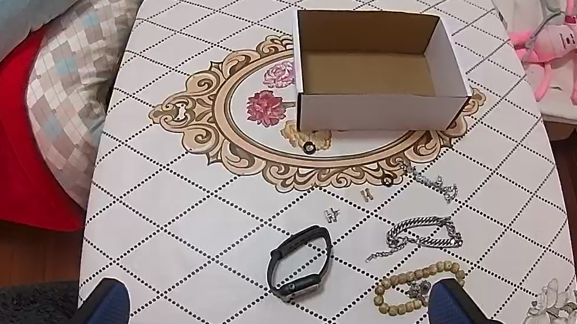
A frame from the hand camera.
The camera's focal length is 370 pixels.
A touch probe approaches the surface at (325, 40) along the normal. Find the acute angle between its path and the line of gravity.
approximately 85°

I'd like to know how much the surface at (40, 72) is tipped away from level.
approximately 25°

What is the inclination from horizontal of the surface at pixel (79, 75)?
approximately 51°

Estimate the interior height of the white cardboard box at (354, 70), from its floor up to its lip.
approximately 66 mm

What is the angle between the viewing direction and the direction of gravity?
approximately 24°

